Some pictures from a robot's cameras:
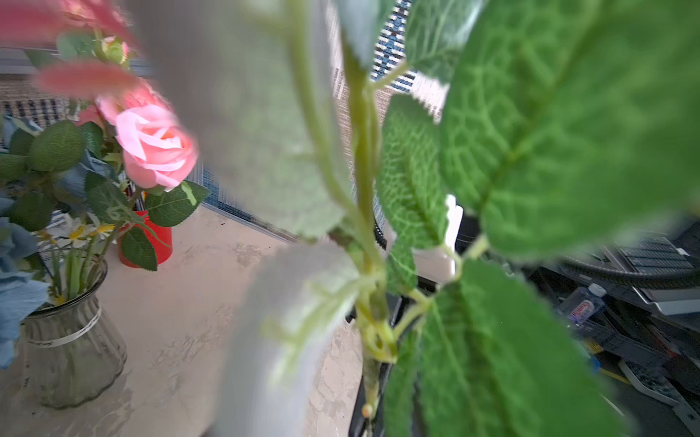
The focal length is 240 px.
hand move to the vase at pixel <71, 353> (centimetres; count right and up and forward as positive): (-35.3, -21.4, 14.7)
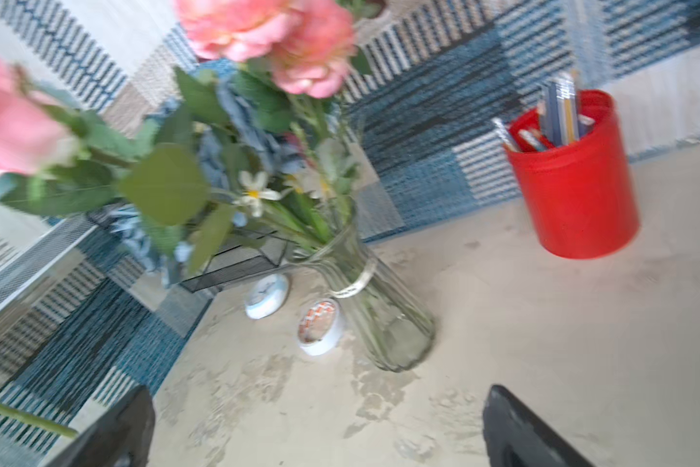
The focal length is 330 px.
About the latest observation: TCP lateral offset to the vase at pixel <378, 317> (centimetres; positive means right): 5.5
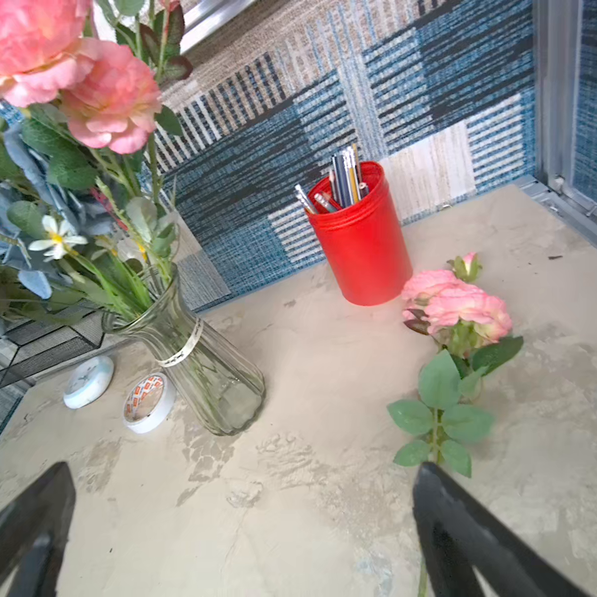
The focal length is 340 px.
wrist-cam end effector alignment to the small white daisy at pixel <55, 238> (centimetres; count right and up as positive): (-16.0, 0.7)
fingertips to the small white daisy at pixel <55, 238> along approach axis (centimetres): 19.2
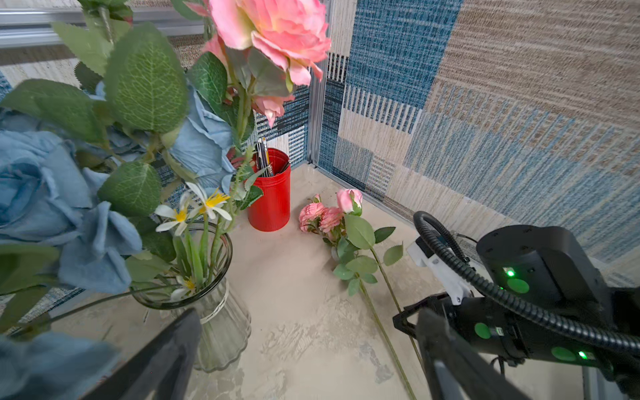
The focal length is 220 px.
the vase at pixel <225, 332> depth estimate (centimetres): 30.0
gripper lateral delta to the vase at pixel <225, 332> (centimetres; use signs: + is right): -11.2
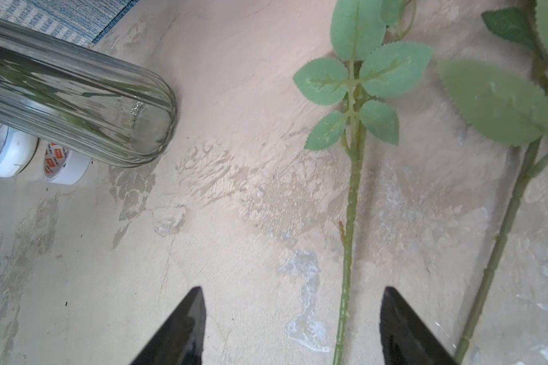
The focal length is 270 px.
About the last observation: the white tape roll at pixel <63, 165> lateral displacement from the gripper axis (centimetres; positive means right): -32.7
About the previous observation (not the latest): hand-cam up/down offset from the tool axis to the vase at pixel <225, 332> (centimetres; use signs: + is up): -20.3
